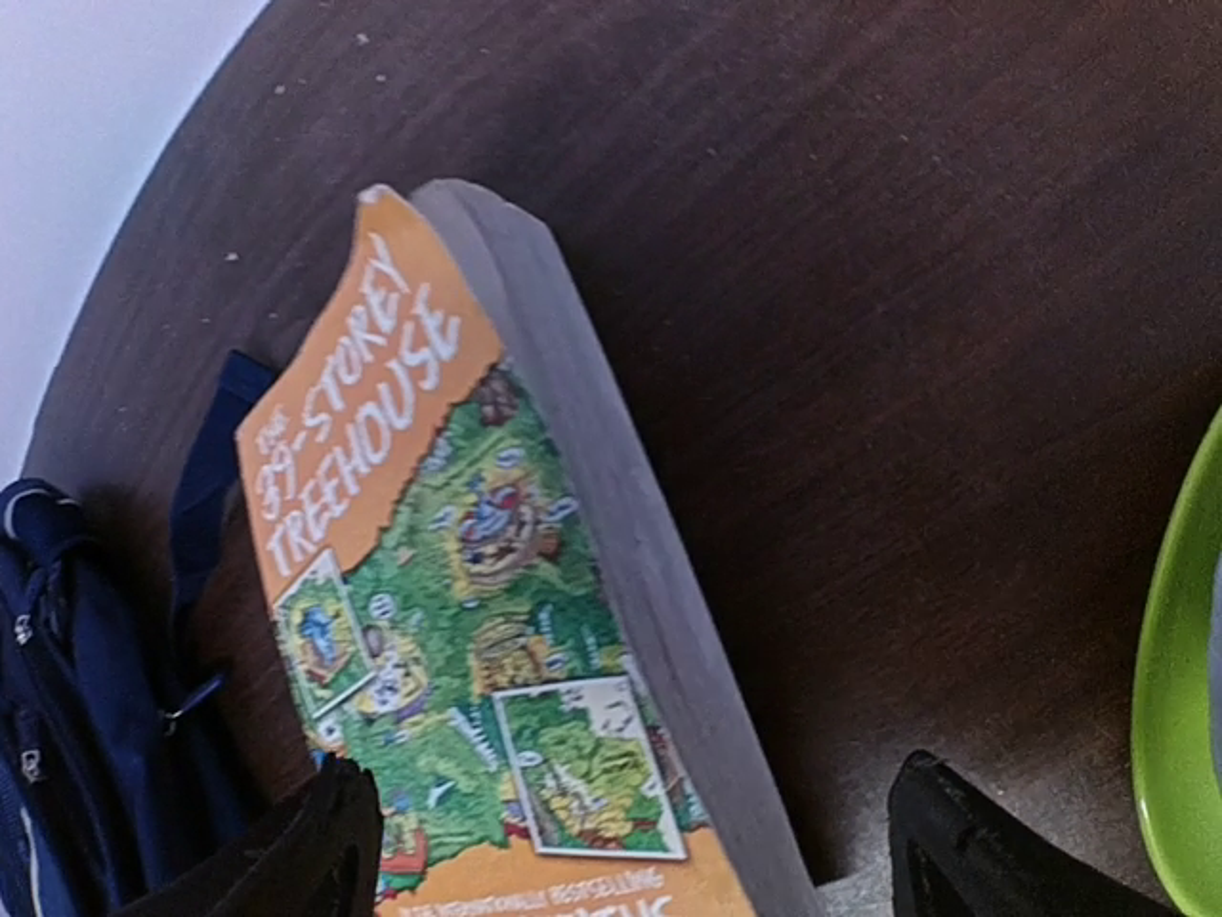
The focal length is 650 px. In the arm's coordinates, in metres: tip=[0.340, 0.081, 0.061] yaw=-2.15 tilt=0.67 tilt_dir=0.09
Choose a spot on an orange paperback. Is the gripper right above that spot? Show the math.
Orange paperback: at (459, 574)
Going straight down, the gripper lands at: (669, 768)
Offset right in the picture ≈ -0.052 m
Offset up in the picture ≈ 0.033 m
Picture right, in the arm's axes = (cos(yaw), sin(yaw)) = (cos(-2.15), sin(-2.15)) = (-0.547, -0.837)
Picture up, in the arm's axes = (-sin(yaw), cos(yaw)) = (0.837, -0.547)
Move = offset right × picture right + offset up × picture up = -0.052 × (-0.547, -0.837) + 0.033 × (0.837, -0.547) = (0.056, 0.025) m
Target = tip + move = (0.340, 0.081) + (0.056, 0.025) = (0.396, 0.106) m
Distance to move = √(0.056² + 0.025²) = 0.061 m
Lined up (within 0.02 m)? 0.061 ≥ 0.02, so no
